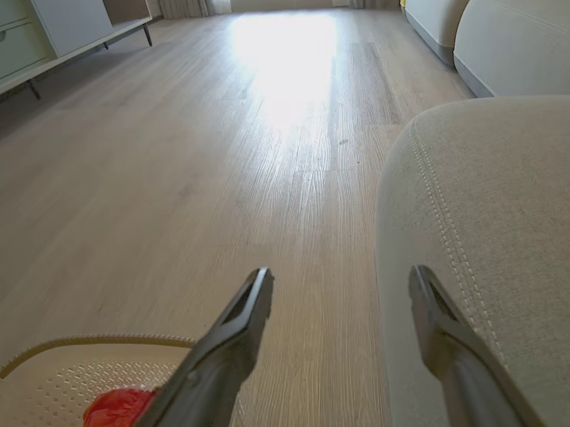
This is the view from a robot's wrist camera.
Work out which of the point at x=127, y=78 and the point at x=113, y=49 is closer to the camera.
The point at x=127, y=78

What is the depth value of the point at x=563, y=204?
0.21 m

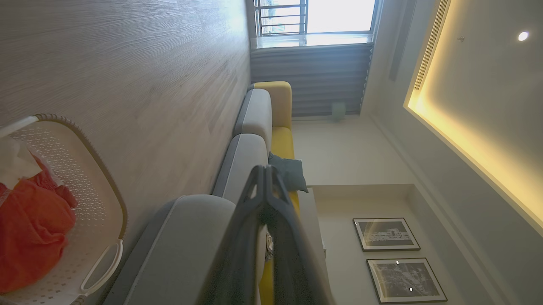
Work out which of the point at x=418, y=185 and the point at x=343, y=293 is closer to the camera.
The point at x=343, y=293

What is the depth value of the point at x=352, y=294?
1.74 m

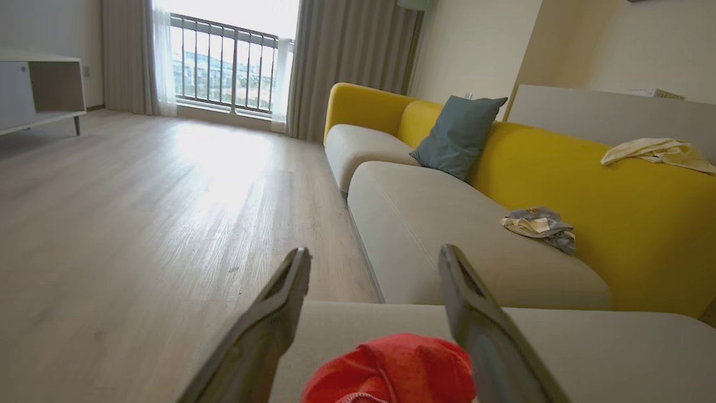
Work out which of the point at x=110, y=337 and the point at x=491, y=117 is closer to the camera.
The point at x=110, y=337

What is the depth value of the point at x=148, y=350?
0.78 m

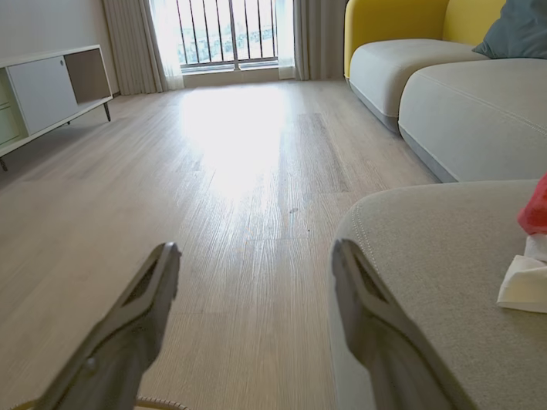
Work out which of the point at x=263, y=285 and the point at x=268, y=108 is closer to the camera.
The point at x=263, y=285

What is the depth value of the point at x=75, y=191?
1.46 m

